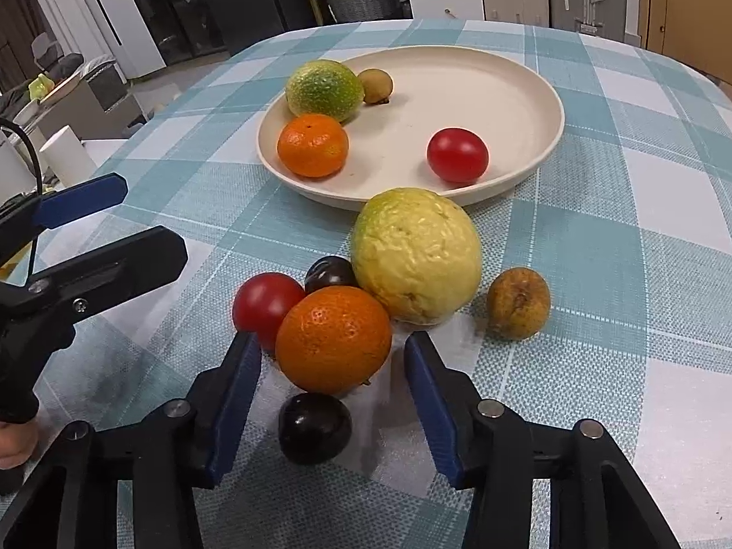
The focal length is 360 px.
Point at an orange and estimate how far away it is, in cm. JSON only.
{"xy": [335, 338], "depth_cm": 10.6}
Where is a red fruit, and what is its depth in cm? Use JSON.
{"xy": [263, 298], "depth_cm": 13.6}
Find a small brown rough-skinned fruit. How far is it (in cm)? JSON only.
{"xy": [518, 296], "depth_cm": 11.2}
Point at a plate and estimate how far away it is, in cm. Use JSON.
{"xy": [486, 94], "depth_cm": 22.9}
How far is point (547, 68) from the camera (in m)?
0.256
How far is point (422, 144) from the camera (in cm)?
21.2
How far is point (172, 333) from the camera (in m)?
0.171
